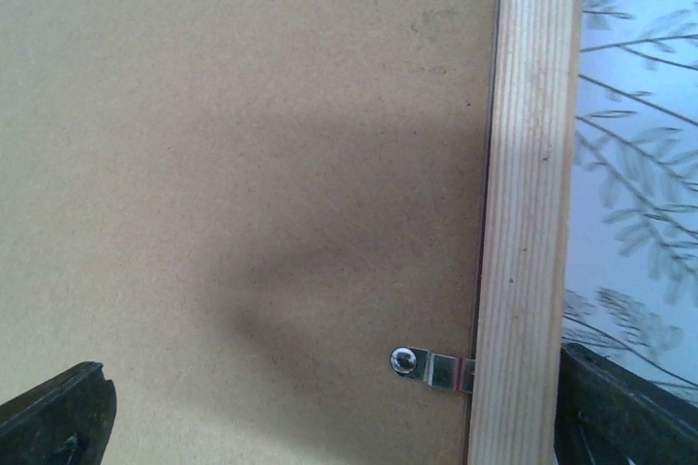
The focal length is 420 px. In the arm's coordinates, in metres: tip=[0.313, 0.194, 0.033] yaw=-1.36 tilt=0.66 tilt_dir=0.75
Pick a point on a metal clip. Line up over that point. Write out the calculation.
Metal clip: at (444, 372)
Going straight down, the gripper lands at: (348, 361)
Error right in the image ≈ 0.026 m
Error up in the image ≈ -0.001 m
Image right, in the arm's axes = (cos(yaw), sin(yaw)) = (cos(-1.36), sin(-1.36)) = (0.209, -0.978)
Image up, in the arm's axes = (-sin(yaw), cos(yaw)) = (0.978, 0.209)
Move = error right * image right + error up * image up = 0.026 * (0.209, -0.978) + (-0.001) * (0.978, 0.209) = (0.004, -0.026) m
New position = tip + move = (0.313, 0.194) + (0.004, -0.026) = (0.317, 0.168) m
Distance to move = sqrt(0.004^2 + (-0.026)^2) = 0.026 m
Already lined up (within 0.02 m)? 0.026 >= 0.02, so no
